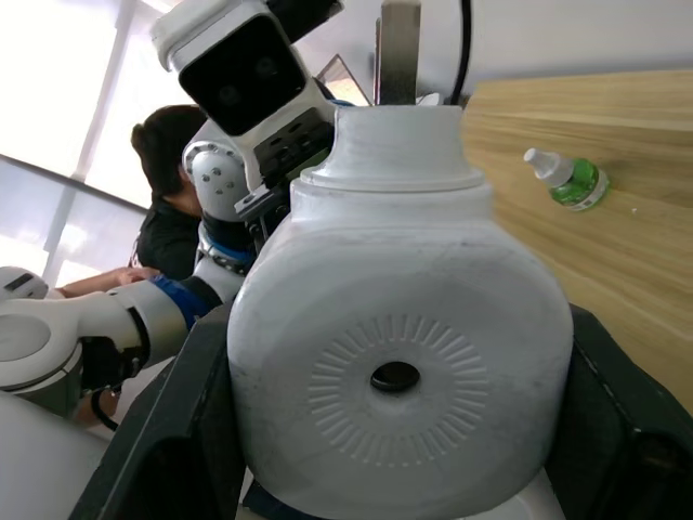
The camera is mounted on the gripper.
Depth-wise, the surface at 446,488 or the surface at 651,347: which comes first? It looks like the surface at 446,488 is nearer.
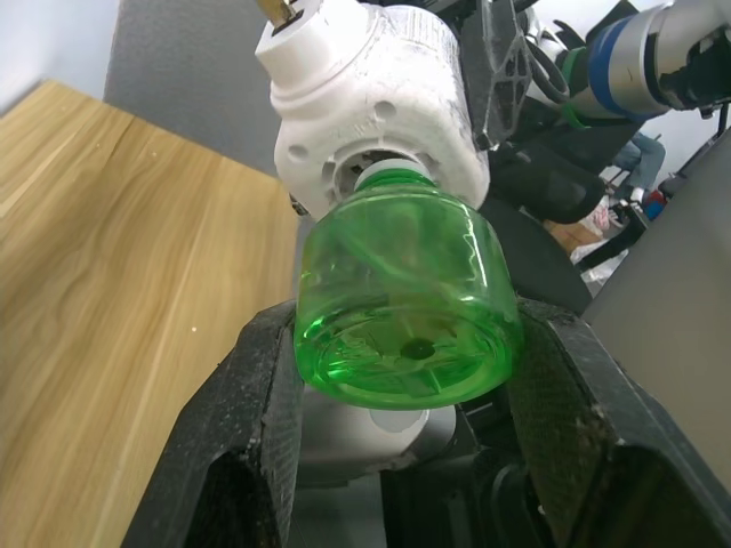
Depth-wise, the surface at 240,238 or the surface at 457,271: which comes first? It looks like the surface at 457,271 is nearer.
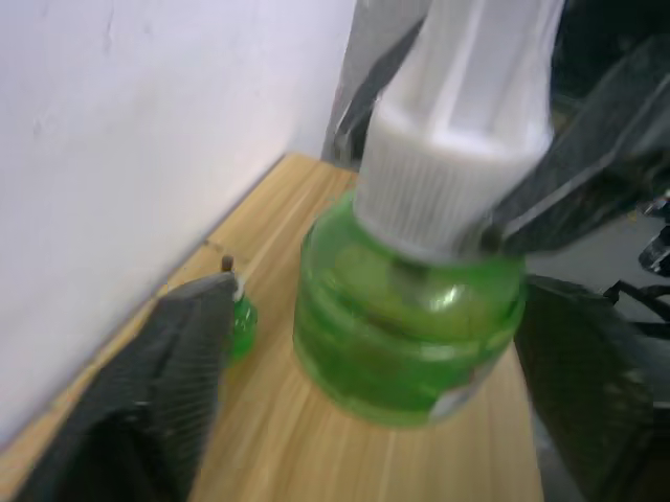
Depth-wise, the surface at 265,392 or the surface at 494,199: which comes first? It looks like the surface at 494,199 is nearer.
